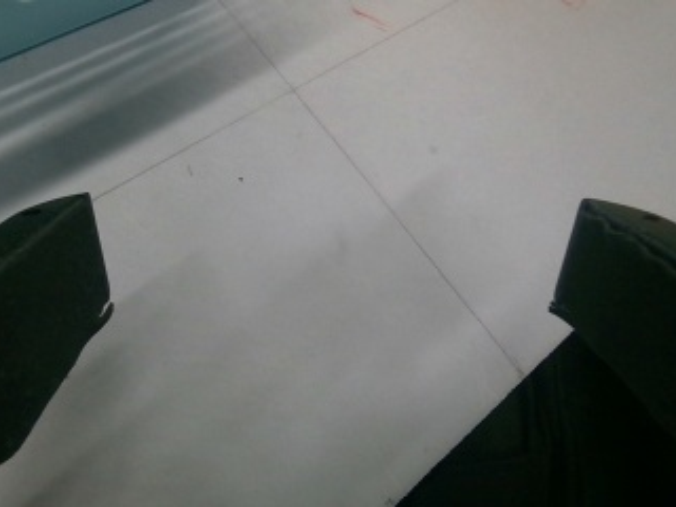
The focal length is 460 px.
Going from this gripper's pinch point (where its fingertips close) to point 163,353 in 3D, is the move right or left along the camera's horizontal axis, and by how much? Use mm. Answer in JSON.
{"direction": "left", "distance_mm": 39}

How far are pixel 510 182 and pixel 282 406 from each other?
0.10 m

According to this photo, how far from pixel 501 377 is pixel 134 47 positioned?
146mm

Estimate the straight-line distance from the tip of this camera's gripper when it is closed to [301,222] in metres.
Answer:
0.03

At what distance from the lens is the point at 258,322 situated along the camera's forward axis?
0.12m

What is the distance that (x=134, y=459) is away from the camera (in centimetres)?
10.3

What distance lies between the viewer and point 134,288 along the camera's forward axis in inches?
4.50

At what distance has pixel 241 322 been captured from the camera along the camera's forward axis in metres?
0.12

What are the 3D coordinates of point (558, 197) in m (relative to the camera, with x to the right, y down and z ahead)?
(0.072, -0.018, 0.156)

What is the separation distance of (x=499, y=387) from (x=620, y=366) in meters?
0.06

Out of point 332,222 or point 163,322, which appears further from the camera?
point 332,222

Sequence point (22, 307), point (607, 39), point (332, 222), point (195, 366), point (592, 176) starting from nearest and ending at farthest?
point (22, 307) < point (195, 366) < point (332, 222) < point (592, 176) < point (607, 39)

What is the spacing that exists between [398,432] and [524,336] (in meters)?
0.05

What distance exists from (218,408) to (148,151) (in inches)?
2.90

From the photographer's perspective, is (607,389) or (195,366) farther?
(607,389)

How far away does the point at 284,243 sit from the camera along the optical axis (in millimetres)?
128

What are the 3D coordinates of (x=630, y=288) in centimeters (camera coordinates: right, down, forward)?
(4.3, 0.5, 7.2)

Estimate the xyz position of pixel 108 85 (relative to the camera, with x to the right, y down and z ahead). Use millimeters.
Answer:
(-68, -50, 130)

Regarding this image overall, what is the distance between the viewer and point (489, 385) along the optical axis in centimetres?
13.0

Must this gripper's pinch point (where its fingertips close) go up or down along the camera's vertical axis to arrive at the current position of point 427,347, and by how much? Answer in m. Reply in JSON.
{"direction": "down", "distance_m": 0.031}

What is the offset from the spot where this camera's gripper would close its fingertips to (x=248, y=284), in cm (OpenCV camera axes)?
(-2.0, 1.3, 1.4)

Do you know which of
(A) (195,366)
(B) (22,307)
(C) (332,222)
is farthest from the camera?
(C) (332,222)

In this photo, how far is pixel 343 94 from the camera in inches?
5.85

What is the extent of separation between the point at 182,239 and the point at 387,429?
74 millimetres

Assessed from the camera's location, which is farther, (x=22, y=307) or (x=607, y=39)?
(x=607, y=39)

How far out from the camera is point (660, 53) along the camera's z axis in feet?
0.62

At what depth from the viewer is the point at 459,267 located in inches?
5.49
